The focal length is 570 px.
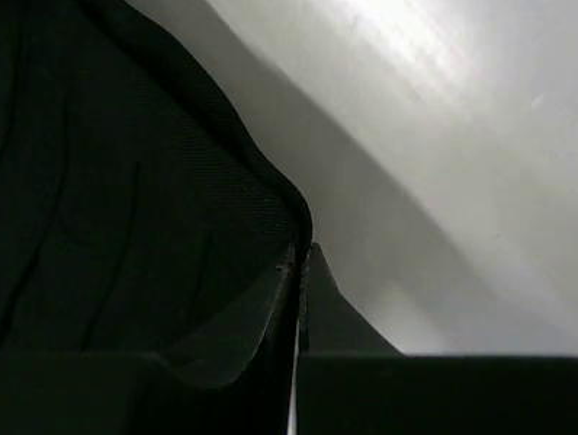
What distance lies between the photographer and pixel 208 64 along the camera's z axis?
0.225m

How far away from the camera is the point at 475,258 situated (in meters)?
0.192

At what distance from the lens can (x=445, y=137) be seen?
190 millimetres

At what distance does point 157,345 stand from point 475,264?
123mm

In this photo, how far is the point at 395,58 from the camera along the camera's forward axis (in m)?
0.193

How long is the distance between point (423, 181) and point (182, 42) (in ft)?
0.365

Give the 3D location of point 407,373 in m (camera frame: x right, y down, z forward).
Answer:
(0.007, 0.009, 0.034)

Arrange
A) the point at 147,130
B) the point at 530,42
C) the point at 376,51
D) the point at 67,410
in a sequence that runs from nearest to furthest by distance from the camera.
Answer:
the point at 67,410 < the point at 530,42 < the point at 376,51 < the point at 147,130

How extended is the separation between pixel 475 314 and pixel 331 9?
119 millimetres

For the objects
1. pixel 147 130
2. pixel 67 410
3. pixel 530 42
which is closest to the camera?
pixel 67 410

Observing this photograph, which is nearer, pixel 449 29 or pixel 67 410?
pixel 67 410

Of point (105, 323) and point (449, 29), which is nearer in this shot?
point (449, 29)

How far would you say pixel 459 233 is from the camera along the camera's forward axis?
193 mm

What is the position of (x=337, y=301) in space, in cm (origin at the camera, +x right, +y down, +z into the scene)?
(0.9, 1.5, 10.1)

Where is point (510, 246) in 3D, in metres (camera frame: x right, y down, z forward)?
(0.074, 0.010, 0.187)

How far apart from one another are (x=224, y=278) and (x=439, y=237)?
79 millimetres

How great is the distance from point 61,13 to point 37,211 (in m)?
0.082

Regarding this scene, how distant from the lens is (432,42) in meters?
0.186

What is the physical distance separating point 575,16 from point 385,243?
0.319 feet

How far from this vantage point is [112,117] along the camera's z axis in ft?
0.726

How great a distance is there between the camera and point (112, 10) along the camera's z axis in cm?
21.7

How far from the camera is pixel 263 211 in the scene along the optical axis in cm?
19.7

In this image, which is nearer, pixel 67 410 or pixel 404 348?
pixel 67 410
